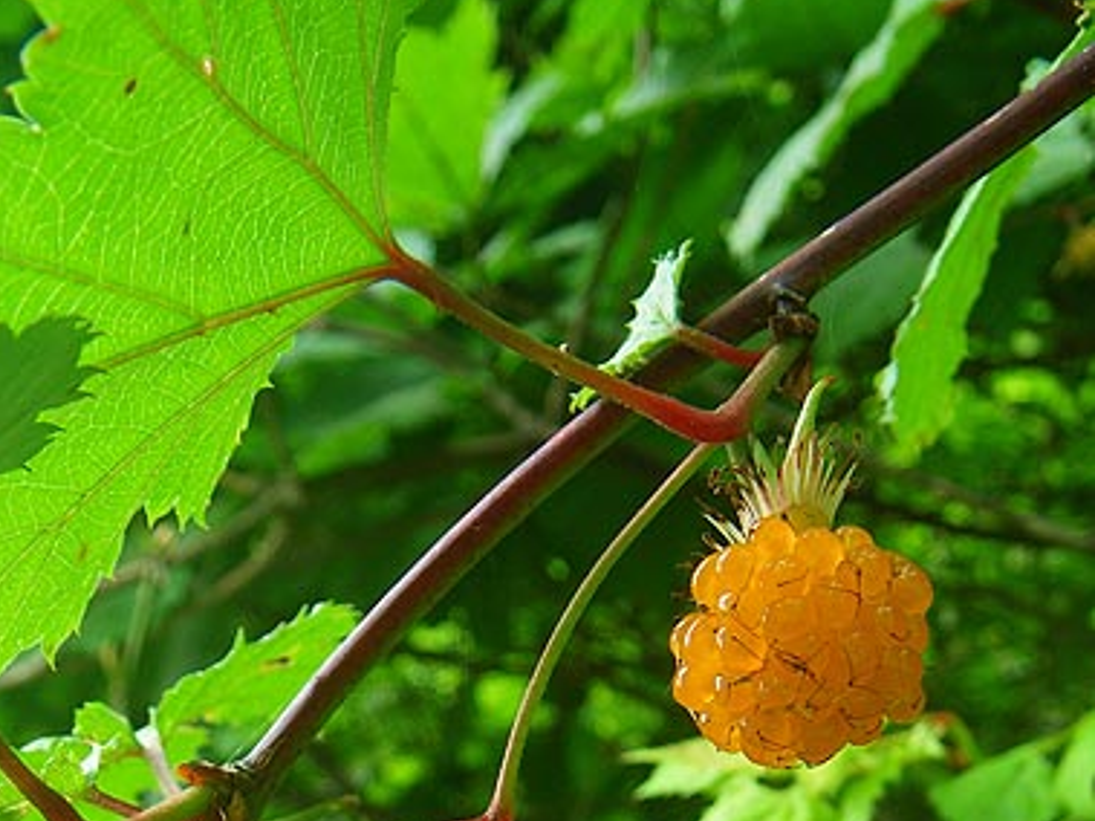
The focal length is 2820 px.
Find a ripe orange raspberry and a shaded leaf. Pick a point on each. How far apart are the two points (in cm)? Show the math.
Ripe orange raspberry: at (798, 620), depth ≈ 16.0 cm
Shaded leaf: at (847, 99), depth ≈ 25.1 cm
Difference across the image ≈ 5.5 cm
Depth difference = 25.1 - 16.0 = 9.1 cm
Distance = sqrt(difference across the image^2 + depth difference^2) = sqrt(5.5^2 + 9.1^2) = 10.6 cm
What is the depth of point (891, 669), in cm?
16.0
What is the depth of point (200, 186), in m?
0.165
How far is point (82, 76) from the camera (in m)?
0.158
